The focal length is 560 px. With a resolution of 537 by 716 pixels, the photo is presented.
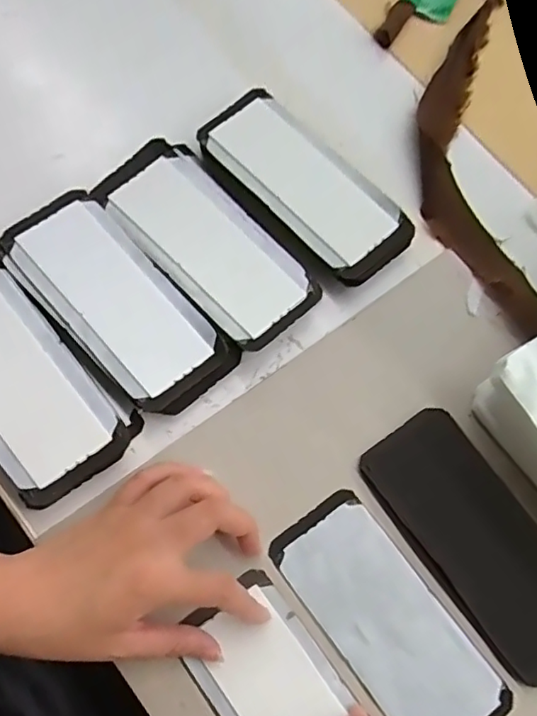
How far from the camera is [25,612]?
26.6cm

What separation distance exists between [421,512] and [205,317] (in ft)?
0.64

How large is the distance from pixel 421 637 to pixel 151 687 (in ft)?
0.53

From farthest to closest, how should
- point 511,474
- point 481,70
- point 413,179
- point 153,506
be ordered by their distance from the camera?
point 481,70
point 413,179
point 511,474
point 153,506

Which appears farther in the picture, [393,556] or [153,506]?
[393,556]

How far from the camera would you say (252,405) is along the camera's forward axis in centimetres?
38.6

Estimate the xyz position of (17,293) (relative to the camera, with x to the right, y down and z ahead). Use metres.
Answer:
(-0.166, -0.040, 0.375)

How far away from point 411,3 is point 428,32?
0.03 meters

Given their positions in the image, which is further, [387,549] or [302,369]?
[302,369]

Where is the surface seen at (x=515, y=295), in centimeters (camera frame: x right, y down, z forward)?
(17.3, -4.0, 41.6)

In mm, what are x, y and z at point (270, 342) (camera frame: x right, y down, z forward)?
(0, -8, 397)

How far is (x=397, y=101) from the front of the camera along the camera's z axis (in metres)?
0.49

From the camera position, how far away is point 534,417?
1.153 feet

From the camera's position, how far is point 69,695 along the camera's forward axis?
34.1 centimetres

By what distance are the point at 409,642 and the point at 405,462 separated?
0.12 meters

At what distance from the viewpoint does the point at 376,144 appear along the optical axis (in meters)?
0.47

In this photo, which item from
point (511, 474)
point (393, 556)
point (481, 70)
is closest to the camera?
point (393, 556)

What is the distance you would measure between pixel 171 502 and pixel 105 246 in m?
0.19

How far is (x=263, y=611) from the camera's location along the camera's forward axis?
31.5 cm

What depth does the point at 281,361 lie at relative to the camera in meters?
0.40

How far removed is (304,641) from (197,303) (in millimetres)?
229

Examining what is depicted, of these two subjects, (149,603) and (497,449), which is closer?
(149,603)

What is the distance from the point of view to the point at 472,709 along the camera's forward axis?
0.31 metres
